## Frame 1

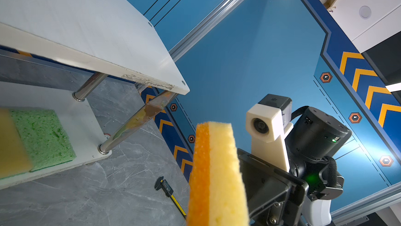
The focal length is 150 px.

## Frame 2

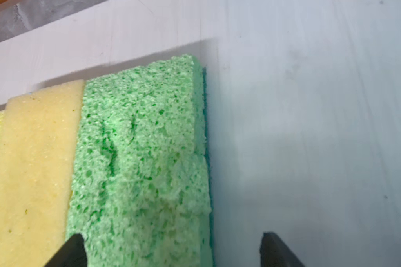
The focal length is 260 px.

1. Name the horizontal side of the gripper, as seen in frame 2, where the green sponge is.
Left
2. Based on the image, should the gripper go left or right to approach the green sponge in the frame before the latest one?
Left
